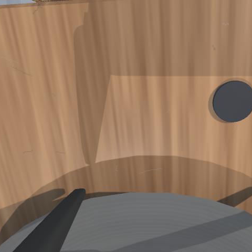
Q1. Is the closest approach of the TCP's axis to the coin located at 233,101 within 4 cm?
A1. No.

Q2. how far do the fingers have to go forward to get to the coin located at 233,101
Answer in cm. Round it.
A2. Approx. 1 cm.

